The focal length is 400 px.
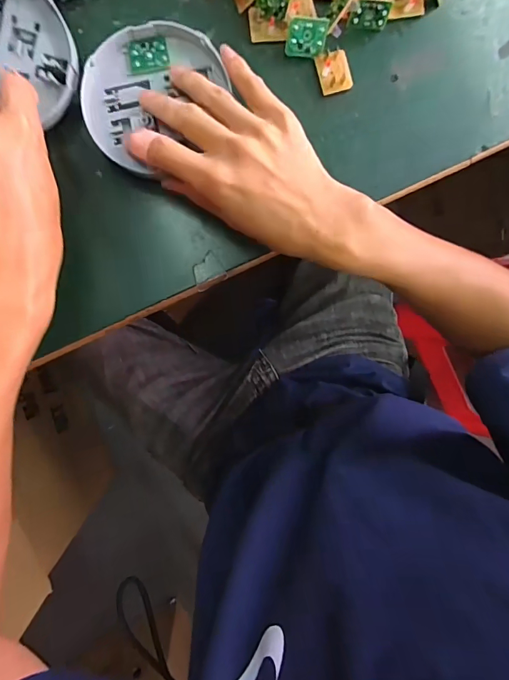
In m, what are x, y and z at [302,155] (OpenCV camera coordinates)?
(0.031, -0.121, 0.264)

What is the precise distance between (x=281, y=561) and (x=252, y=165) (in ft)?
0.87

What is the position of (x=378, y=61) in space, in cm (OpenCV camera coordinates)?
(10.0, -22.4, 32.3)

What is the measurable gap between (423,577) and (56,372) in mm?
817

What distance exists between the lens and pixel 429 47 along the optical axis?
1.078 feet

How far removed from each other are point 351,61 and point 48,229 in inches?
10.55

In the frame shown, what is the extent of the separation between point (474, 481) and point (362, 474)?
0.265 ft

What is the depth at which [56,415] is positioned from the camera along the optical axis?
0.85 metres

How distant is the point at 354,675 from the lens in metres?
0.20

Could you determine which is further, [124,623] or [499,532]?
[124,623]

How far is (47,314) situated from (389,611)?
10.29 inches

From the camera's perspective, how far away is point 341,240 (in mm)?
273

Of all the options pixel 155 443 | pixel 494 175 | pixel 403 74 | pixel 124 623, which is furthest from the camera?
pixel 494 175

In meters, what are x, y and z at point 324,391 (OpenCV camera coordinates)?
(0.084, 0.062, 0.485)

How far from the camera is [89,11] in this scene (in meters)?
0.30

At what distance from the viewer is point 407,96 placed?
1.083ft

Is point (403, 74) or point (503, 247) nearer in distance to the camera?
point (403, 74)

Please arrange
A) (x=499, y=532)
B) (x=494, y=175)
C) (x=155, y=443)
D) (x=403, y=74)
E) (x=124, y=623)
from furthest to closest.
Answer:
1. (x=494, y=175)
2. (x=155, y=443)
3. (x=124, y=623)
4. (x=403, y=74)
5. (x=499, y=532)

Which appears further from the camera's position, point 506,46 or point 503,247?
point 503,247

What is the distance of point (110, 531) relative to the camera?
3.092 feet

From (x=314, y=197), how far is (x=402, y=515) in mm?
218

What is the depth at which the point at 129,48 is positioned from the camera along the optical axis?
0.959ft

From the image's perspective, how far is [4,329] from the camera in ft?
0.75
